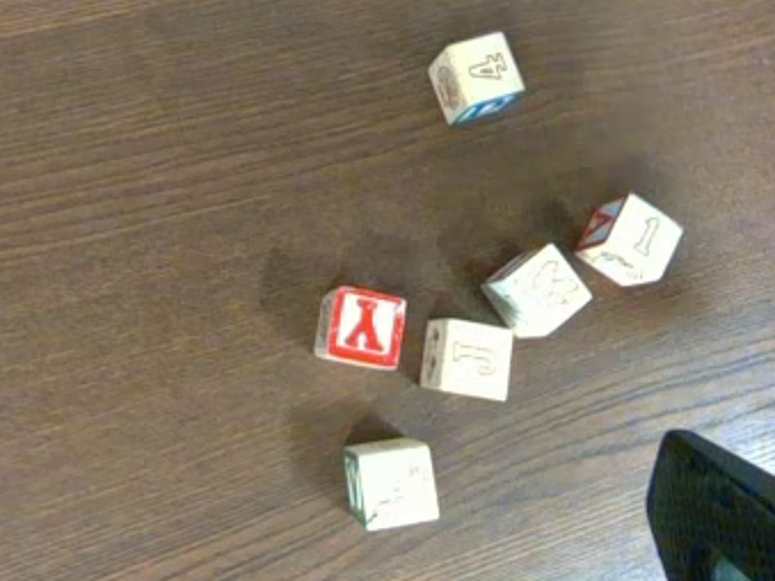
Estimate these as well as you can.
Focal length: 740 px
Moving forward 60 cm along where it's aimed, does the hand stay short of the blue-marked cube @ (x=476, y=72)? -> No
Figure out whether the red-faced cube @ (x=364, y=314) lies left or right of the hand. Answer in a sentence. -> To reach the red-faced cube @ (x=364, y=314), the hand has to go right.
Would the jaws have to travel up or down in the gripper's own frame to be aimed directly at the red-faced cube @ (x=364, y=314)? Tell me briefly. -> It's down in the gripper's frame.
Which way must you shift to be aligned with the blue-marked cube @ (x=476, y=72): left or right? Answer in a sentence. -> From the hand's current position, the blue-marked cube @ (x=476, y=72) is to the right.
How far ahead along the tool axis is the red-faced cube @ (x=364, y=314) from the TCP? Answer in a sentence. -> The forward distance from the fingertips along the gripper's axis to the red-faced cube @ (x=364, y=314) is 19.2 cm.
